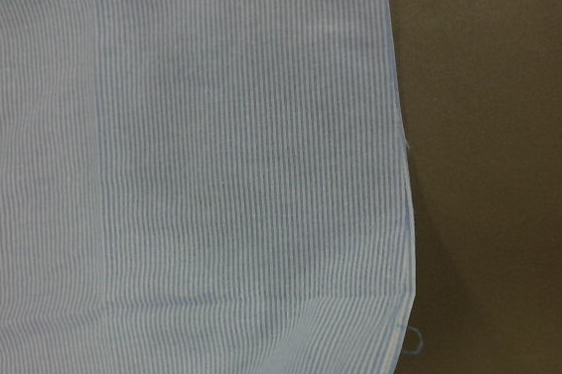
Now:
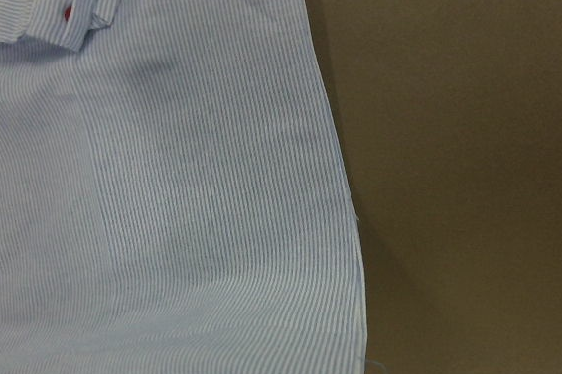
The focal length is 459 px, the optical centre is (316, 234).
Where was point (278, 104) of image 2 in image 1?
[327, 2]
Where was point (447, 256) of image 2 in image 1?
[512, 200]
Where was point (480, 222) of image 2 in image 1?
[555, 163]
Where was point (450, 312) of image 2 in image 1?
[509, 269]
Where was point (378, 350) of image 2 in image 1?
[416, 309]
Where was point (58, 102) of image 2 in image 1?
out of view
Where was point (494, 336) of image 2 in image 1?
[561, 303]
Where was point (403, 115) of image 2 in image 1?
[476, 28]
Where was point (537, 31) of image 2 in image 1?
out of view
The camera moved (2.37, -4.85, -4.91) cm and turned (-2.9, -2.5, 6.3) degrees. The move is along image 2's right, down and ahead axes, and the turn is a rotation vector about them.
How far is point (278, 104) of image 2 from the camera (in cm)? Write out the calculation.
Same point in image 1: (327, 2)
Lens distortion: small
Corrected for the turn = (327, 2) rotated by (2.9, 2.5, -6.3) degrees = (320, -29)
Shift in y = -29 - 104 = -133 px
Pixels from centre = -29 - 234 = -263 px
Depth = (focal length * move down - pixels from centre * move ahead) / shift = (459 * (-4.85) - (-263) * (-4.91)) / (-133) = (-2226.15 - 1291.33) / (-133) = -3517.48 / (-133) = 26.4 cm
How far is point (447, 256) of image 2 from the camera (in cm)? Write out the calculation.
Same point in image 1: (512, 200)
Lens distortion: small
Corrected for the turn = (512, 200) rotated by (2.9, 2.5, -6.3) degrees = (531, 153)
Shift in y = 153 - 256 = -103 px
Pixels from centre = 153 - 234 = -81 px
Depth = (focal length * move down - pixels from centre * move ahead) / shift = (459 * (-4.85) - (-81) * (-4.91)) / (-103) = (-2226.15 - 397.71) / (-103) = -2623.86 / (-103) = 25.5 cm
